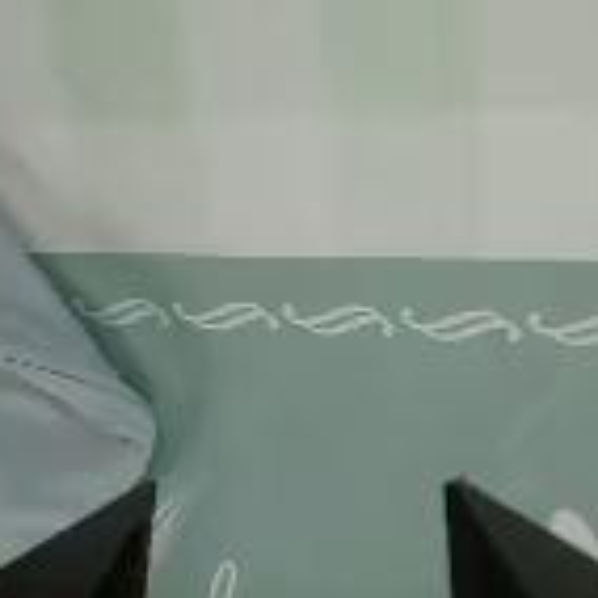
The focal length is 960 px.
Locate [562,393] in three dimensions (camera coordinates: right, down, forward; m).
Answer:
(0.073, 0.026, 0.269)

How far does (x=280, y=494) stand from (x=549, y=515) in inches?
3.31

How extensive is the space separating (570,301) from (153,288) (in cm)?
12.5

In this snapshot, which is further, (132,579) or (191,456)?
(191,456)

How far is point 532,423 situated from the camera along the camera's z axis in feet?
0.899

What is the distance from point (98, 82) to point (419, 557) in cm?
17.4

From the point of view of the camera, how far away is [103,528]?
165 millimetres

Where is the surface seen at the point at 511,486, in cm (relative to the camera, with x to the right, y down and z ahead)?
(6.2, 5.5, 28.1)

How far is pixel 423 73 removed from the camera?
0.255 meters

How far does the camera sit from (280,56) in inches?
10.43

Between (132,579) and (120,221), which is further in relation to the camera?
(120,221)

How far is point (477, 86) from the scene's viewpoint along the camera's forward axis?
25.2cm

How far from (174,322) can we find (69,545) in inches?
5.87

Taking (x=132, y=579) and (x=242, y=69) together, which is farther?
(x=242, y=69)

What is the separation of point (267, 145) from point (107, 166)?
0.052 meters

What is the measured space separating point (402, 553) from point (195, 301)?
102 mm

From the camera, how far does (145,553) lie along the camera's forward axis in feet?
0.598

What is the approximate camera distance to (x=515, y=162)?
0.255m

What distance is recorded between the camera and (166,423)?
1.032 feet

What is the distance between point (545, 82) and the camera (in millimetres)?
246

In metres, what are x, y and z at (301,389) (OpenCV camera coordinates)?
(0.001, 0.028, 0.294)
